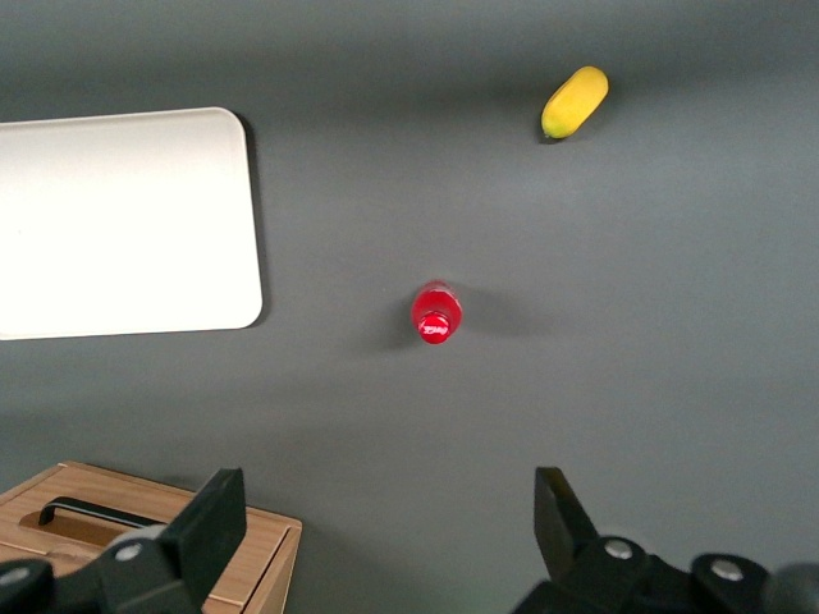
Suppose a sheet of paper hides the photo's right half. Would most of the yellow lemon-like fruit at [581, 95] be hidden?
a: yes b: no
a
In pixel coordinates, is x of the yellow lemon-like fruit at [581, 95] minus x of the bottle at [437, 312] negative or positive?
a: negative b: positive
b
